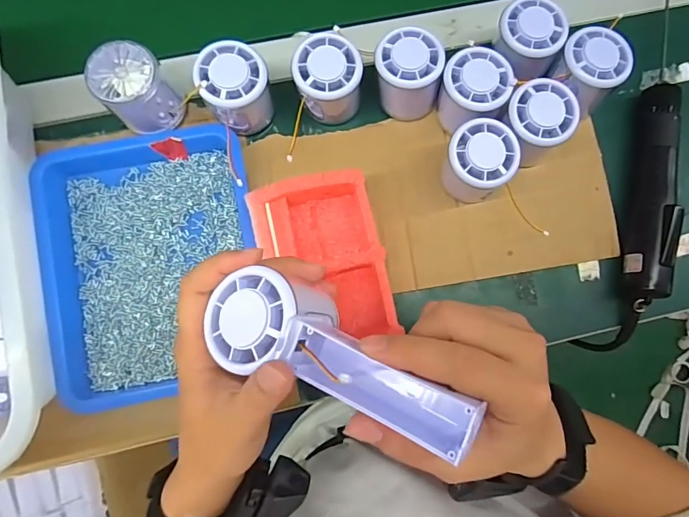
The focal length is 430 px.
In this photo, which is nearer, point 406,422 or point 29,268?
point 406,422

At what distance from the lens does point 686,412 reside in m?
1.01

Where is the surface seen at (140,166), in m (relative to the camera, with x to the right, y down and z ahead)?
(-0.179, -0.082, 0.413)

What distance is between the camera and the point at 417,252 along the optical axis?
1.280ft

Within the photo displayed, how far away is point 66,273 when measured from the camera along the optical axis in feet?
1.31

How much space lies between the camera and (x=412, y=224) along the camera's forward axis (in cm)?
39.3

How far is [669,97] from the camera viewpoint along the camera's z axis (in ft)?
1.19

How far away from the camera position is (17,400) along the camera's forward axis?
316 millimetres

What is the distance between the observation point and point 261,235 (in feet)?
1.17

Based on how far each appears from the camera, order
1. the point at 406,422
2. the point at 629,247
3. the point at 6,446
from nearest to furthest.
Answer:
the point at 406,422, the point at 6,446, the point at 629,247

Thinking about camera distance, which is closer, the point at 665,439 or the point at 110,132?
the point at 110,132

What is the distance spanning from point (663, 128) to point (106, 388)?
1.737 feet

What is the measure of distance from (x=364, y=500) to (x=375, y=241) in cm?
22.0

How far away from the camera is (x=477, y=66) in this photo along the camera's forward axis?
34.6 centimetres

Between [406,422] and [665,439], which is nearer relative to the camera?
[406,422]

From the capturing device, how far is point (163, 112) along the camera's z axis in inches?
15.67

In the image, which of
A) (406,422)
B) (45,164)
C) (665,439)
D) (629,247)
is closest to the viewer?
(406,422)

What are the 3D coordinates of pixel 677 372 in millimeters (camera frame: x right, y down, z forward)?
(879, 301, 1049)

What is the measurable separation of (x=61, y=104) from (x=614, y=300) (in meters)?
0.55

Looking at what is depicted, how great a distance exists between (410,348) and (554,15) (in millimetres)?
327

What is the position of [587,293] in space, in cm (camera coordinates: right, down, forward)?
(23.0, 3.3, 38.5)

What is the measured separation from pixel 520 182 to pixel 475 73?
11.2 cm

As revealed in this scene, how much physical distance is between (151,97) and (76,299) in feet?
0.60
